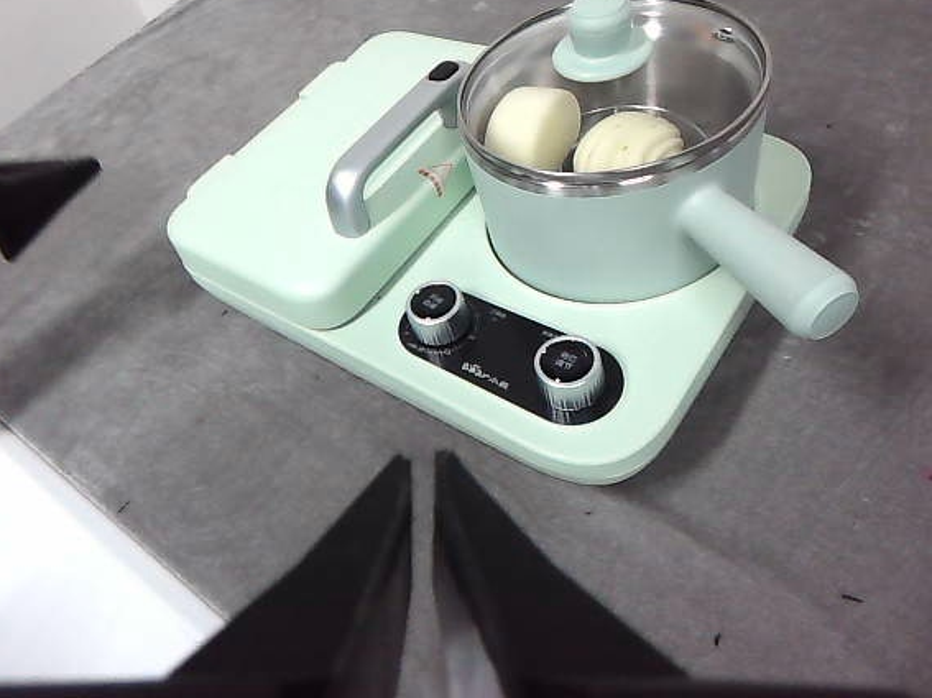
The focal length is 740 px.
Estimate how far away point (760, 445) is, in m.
0.39
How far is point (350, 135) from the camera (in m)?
0.50
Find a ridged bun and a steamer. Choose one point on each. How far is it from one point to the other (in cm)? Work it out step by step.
Ridged bun: at (628, 140), depth: about 38.6 cm
Steamer: at (604, 230), depth: about 35.9 cm
Gap across the image: about 5.3 cm
Depth gap = 38.6 - 35.9 = 2.7 cm
Total distance = sqrt(gap across the image^2 + depth gap^2) = sqrt(5.3^2 + 2.7^2) = 5.9 cm
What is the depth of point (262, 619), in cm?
7.5
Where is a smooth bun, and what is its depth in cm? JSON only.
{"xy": [530, 123], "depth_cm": 41.2}
